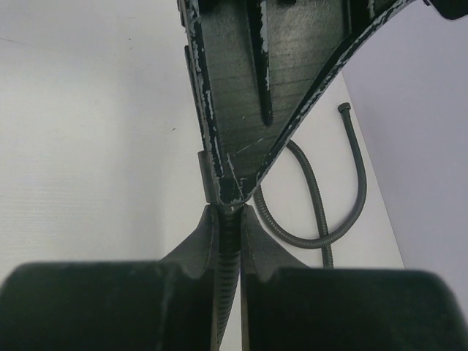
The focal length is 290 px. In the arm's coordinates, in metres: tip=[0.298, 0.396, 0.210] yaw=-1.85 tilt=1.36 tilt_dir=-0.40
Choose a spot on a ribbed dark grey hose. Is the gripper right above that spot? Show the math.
Ribbed dark grey hose: at (231, 252)
Going straight down, the gripper lands at: (141, 263)
Error right in the image ~ -0.004 m
Error up in the image ~ -0.022 m (as if seen from straight overhead; perspective puts the point's pixel above the landing spot)
Image right, in the arm's axes = (cos(yaw), sin(yaw)) = (cos(-1.85), sin(-1.85)) = (-0.276, -0.961)
Image up, in the arm's axes = (-sin(yaw), cos(yaw)) = (0.961, -0.276)
Move = error right * image right + error up * image up = -0.004 * (-0.276, -0.961) + (-0.022) * (0.961, -0.276) = (-0.020, 0.010) m
Target = tip + move = (0.298, 0.396) + (-0.020, 0.010) = (0.278, 0.406) m
Distance to move = sqrt((-0.020)**2 + 0.010**2) = 0.022 m
Lined up (within 0.02 m)? 0.022 >= 0.02, so no
